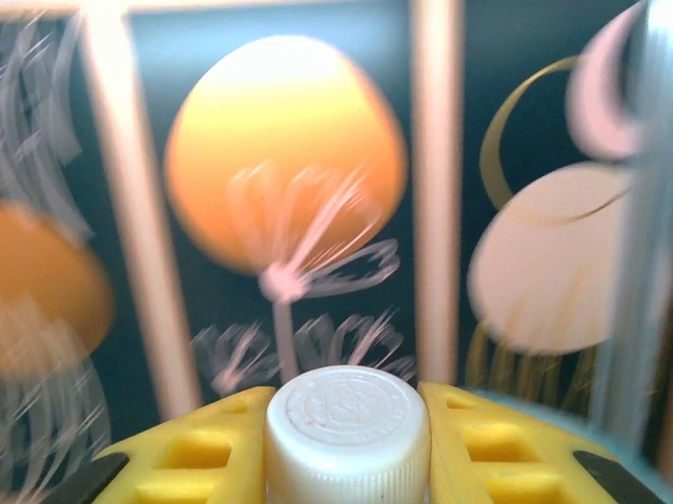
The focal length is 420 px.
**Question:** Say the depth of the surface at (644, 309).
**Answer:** Approx. 516 mm

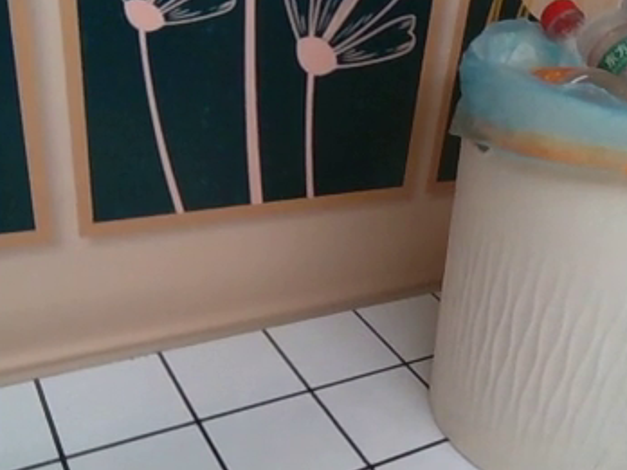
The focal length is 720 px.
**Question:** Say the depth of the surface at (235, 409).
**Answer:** Approx. 582 mm

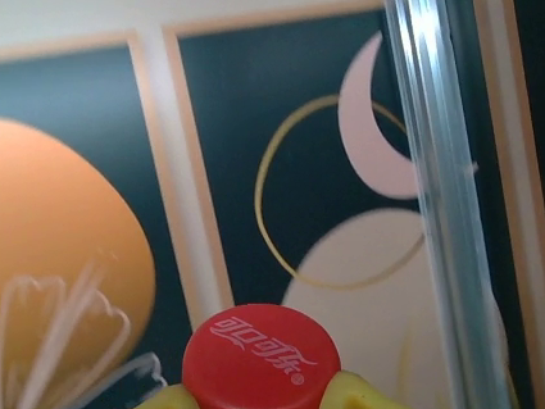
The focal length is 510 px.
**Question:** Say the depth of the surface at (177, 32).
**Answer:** Approx. 451 mm

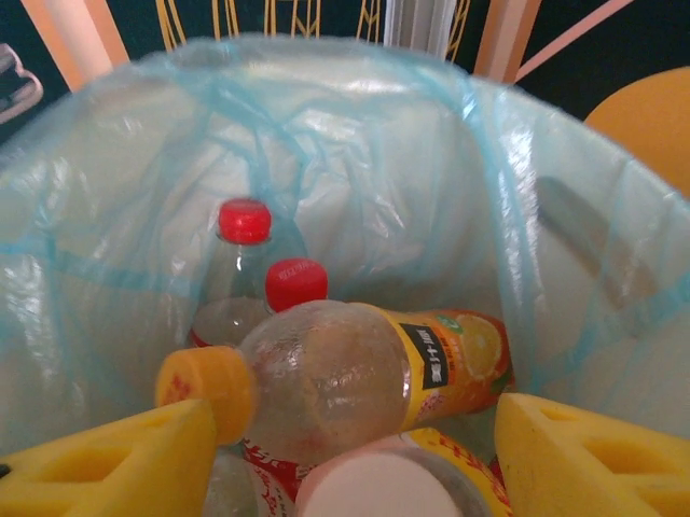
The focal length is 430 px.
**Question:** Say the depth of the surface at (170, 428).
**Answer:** Approx. 75 mm

